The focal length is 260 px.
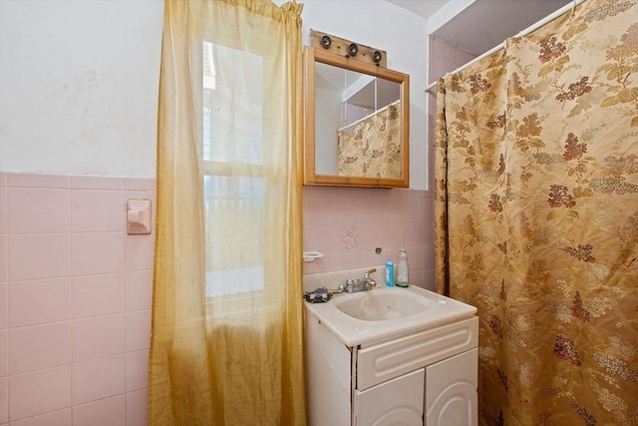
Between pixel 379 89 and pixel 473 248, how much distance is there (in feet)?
3.15

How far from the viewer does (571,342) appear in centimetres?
100

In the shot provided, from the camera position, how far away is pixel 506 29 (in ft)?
5.00

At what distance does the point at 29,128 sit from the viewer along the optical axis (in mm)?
821

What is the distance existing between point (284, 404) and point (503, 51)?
1.84m

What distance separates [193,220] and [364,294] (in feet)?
2.73

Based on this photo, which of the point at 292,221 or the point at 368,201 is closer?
the point at 292,221

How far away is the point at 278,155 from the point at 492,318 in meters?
1.28

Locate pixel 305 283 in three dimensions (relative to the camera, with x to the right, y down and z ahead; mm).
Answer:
(-64, 338, 1229)

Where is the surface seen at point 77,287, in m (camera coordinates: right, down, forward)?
(-0.82, 0.25, 0.87)

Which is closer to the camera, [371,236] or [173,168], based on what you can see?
[173,168]

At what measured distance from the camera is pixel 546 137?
104 cm

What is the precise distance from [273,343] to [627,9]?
5.57ft

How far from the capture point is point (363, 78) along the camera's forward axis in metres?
1.29

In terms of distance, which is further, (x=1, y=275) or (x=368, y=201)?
(x=368, y=201)

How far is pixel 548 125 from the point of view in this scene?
103 cm

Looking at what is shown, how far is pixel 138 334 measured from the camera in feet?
3.11

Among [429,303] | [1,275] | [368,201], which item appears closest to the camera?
[1,275]

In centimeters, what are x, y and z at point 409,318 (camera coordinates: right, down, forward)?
(33, 39, 95)

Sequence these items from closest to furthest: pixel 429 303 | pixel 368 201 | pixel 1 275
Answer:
pixel 1 275, pixel 429 303, pixel 368 201

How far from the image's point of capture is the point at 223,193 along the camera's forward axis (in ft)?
3.19

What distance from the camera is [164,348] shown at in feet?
2.94

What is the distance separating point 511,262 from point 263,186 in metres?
1.10
